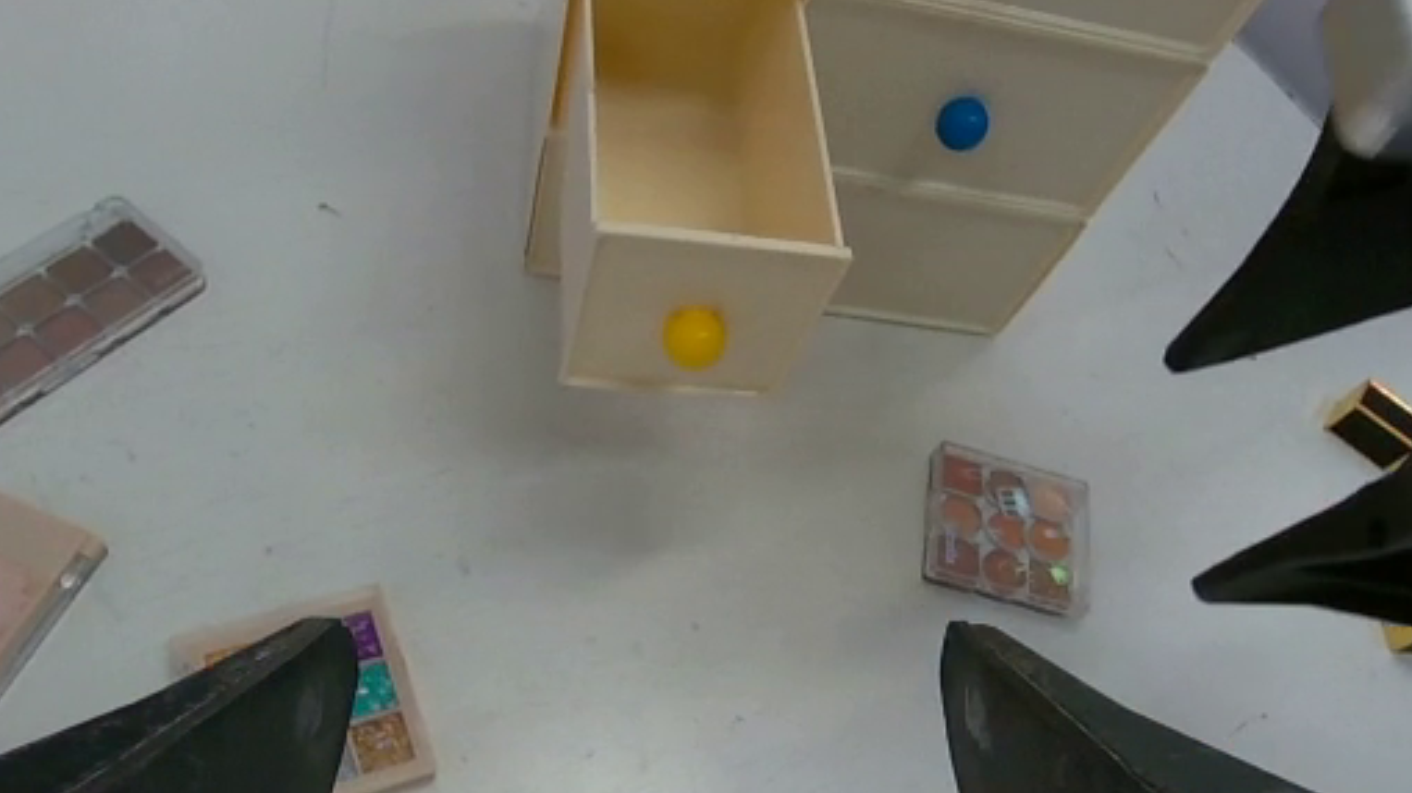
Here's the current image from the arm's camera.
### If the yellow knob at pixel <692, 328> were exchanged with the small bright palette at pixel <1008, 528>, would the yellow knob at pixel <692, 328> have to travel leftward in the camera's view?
no

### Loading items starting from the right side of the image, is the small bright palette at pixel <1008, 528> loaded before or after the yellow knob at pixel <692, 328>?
before

